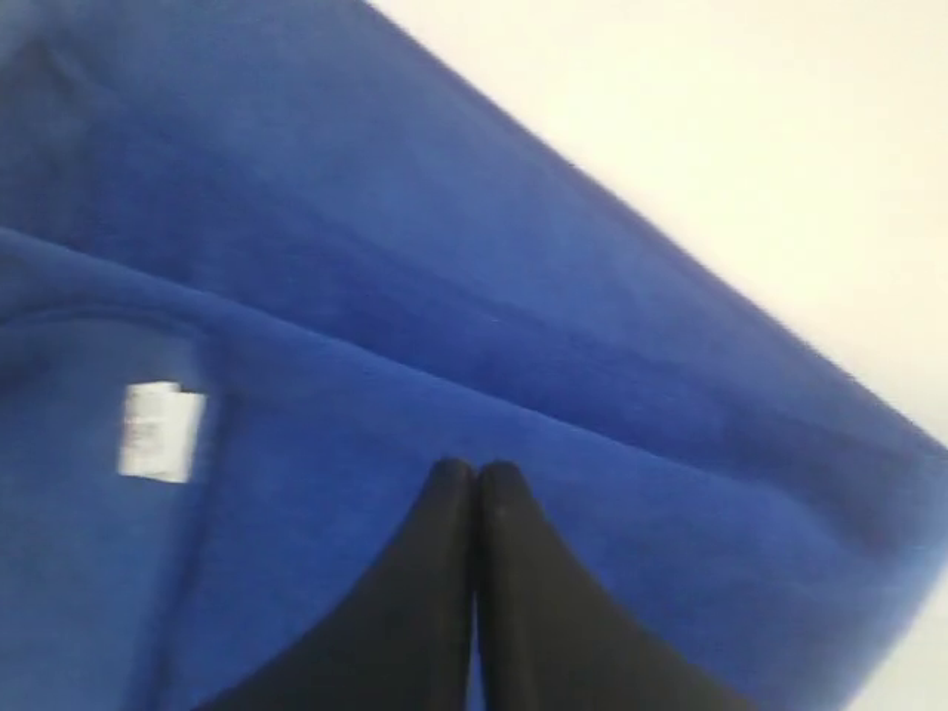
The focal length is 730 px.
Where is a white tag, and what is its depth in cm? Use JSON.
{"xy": [163, 415], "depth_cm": 21.5}
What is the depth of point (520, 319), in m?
0.207
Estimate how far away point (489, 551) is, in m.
0.090
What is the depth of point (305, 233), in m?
0.218
